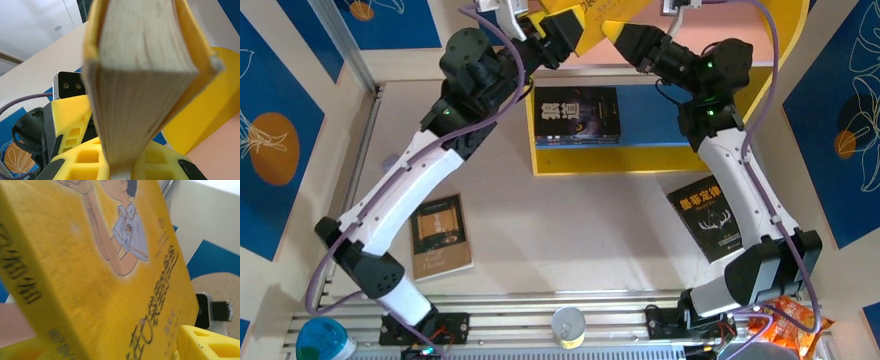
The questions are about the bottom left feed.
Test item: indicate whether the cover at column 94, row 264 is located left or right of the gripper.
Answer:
left
